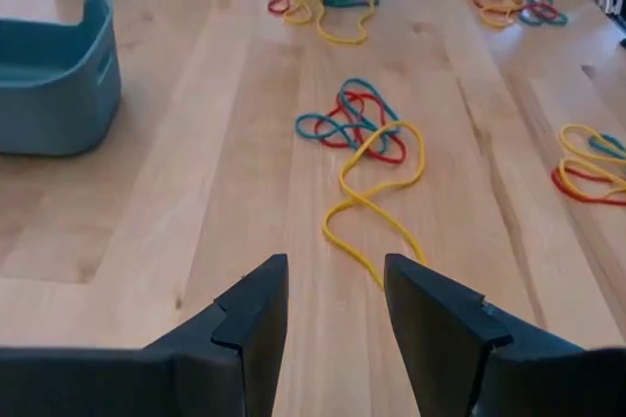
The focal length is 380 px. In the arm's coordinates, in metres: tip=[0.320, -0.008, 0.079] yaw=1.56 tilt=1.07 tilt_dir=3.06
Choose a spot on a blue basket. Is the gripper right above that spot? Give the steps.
Blue basket: at (28, 102)
Spot straight below the gripper: (304, 372)
Error right in the picture: about -0.149 m
Error up in the picture: about 0.110 m
Picture right, in the arm's axes = (cos(yaw), sin(yaw)) = (cos(1.56), sin(1.56)) = (0.011, 1.000)
Picture up, in the arm's axes = (-sin(yaw), cos(yaw)) = (-1.000, 0.011)
Move = error right * picture right + error up * picture up = -0.149 * (0.011, 1.000) + 0.110 * (-1.000, 0.011) = (-0.112, -0.148) m
Goal = tip + move = (0.320, -0.008) + (-0.112, -0.148) = (0.208, -0.156) m
Distance to move = sqrt((-0.112)^2 + (-0.148)^2) = 0.186 m
Lined up (within 0.02 m)? 0.186 >= 0.02, so no
